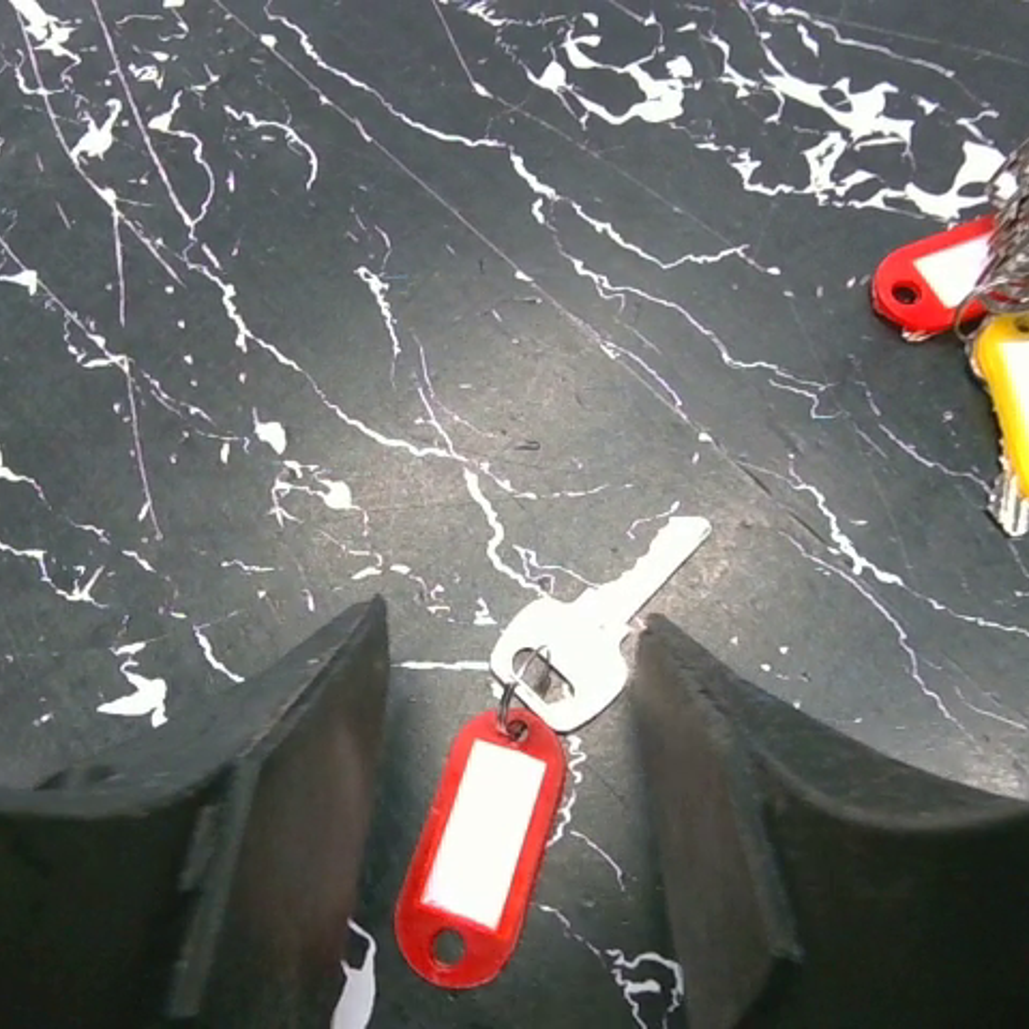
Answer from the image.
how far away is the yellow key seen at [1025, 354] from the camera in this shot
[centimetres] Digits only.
18.0
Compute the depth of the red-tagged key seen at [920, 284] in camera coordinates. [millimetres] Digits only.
188
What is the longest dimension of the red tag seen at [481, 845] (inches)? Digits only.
1.9
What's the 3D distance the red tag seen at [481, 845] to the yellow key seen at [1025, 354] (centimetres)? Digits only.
15.3
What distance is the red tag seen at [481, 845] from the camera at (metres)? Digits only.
0.151
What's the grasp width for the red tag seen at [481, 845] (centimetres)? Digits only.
2.2
